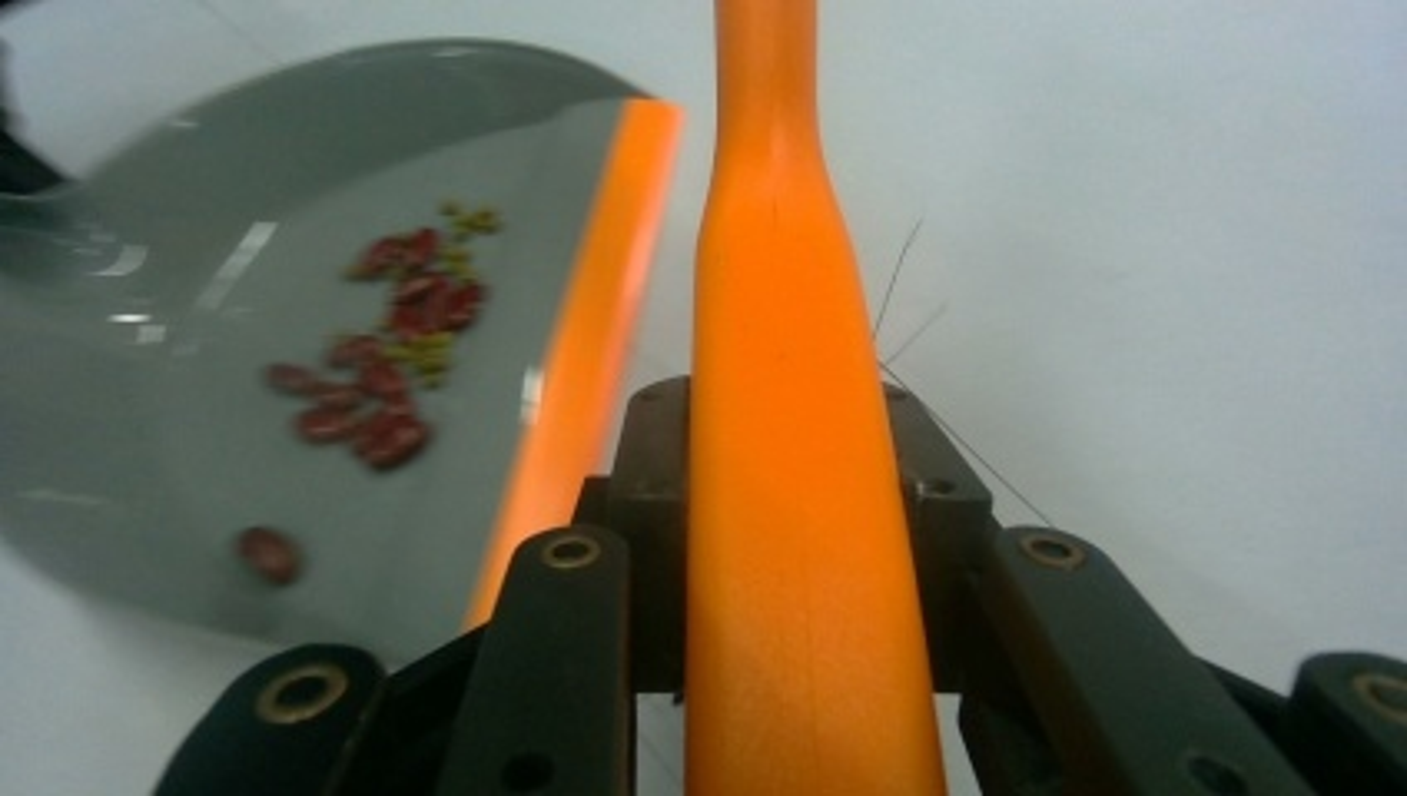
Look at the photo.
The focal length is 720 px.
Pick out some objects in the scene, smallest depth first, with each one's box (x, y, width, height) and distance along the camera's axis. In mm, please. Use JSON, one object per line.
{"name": "red bean", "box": [236, 527, 66, 60], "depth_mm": 161}
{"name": "red bean", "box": [358, 418, 73, 53], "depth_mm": 174}
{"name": "red bean", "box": [355, 408, 43, 50], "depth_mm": 177}
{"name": "red bean", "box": [382, 391, 33, 27], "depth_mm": 180}
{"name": "red bean", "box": [295, 408, 67, 36], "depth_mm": 180}
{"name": "gray dustpan", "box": [0, 40, 640, 620], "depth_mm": 182}
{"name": "red bean", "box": [312, 381, 50, 30], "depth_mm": 184}
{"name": "red bean", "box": [358, 362, 50, 36], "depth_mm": 184}
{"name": "red bean", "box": [265, 362, 54, 33], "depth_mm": 188}
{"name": "red bean", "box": [329, 335, 53, 33], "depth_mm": 191}
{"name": "red bean", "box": [445, 282, 39, 50], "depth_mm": 193}
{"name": "red bean", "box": [388, 305, 40, 37], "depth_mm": 193}
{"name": "red bean", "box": [421, 275, 34, 57], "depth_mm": 196}
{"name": "red bean", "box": [405, 229, 33, 40], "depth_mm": 208}
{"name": "red bean", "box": [348, 235, 60, 44], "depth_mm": 209}

